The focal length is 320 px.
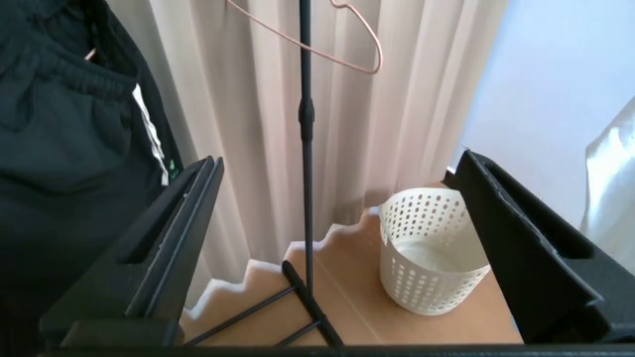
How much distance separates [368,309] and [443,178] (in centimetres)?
83.0

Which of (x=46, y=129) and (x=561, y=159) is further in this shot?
(x=561, y=159)

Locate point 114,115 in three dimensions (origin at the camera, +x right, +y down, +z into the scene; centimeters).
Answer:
(-26.8, -8.5, 43.5)

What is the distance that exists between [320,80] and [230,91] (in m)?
0.264

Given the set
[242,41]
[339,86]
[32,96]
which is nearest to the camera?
[32,96]

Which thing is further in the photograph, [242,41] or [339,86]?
[339,86]

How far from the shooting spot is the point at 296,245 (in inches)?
55.57

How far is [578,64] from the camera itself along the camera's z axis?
1084 mm

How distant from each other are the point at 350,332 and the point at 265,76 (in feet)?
2.950

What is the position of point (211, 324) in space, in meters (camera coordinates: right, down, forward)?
(-0.367, 0.529, 1.166)

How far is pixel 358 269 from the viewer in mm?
1340

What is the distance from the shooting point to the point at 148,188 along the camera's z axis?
1.784 feet

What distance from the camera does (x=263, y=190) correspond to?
1057 millimetres

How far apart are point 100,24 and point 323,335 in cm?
106.7

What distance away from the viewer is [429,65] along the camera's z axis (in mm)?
1079

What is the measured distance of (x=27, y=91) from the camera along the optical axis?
349 mm

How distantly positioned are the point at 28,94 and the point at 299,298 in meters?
1.077

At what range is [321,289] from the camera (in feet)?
4.182

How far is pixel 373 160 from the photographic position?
1274 millimetres

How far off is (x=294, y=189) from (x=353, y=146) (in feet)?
0.869

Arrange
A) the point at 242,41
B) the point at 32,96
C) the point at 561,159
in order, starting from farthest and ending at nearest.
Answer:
the point at 561,159 > the point at 242,41 > the point at 32,96

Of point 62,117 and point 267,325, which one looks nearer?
point 62,117

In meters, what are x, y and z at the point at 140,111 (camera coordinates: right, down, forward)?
(-0.257, -0.100, 0.480)
